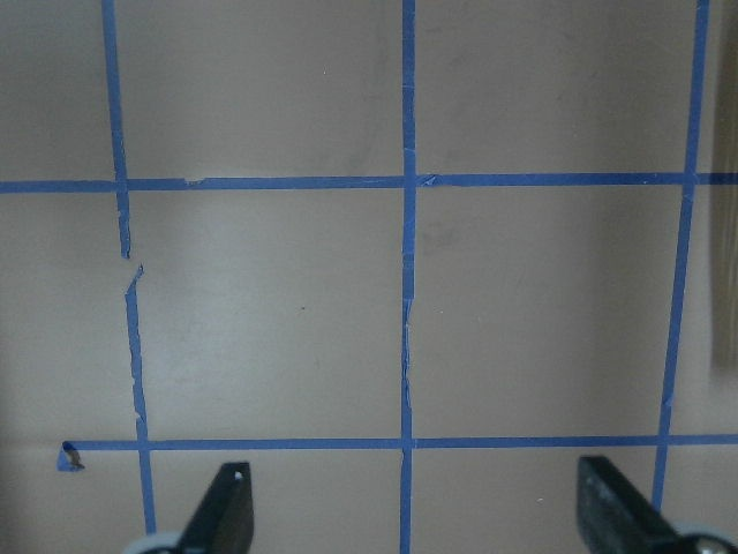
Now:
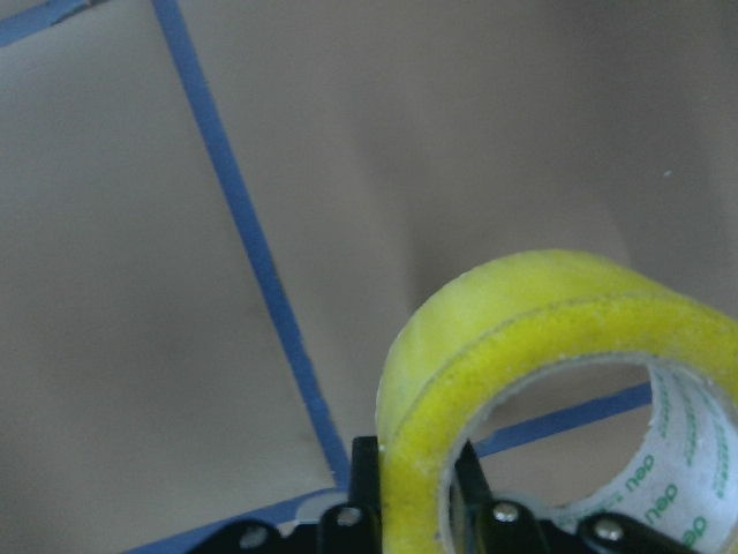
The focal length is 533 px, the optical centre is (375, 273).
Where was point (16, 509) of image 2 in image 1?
out of view
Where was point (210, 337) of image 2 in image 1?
[78, 83]
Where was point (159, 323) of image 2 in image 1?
[53, 66]
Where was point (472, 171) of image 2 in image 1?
[236, 40]
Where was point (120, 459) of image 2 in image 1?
[12, 134]
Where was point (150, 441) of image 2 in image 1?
[31, 129]
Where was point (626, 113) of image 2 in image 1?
[320, 37]
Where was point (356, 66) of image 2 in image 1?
out of view
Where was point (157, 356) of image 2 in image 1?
[47, 84]
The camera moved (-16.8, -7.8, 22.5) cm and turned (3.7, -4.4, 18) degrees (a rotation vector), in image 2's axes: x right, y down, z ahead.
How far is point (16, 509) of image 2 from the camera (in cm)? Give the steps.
In image 1: out of view, so can't triangulate
Estimated depth ≈ 25.0 cm
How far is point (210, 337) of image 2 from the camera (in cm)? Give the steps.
In image 1: (78, 83)
Lens distortion: small
Without the rotation = (78, 83) rotated by (-3.7, 4.4, -18) degrees = (97, 216)
Disparity in y = 216 - 337 = -121 px
Pixels from centre = 216 - 273 = -57 px
Depth = (focal length × move down - pixels from centre × move ahead) / disparity = (533 × (-7.8) - (-57) × 22.5) / (-121) = (-4157.4 - (-1282.5)) / (-121) = -2874.9 / (-121) = 23.8 cm
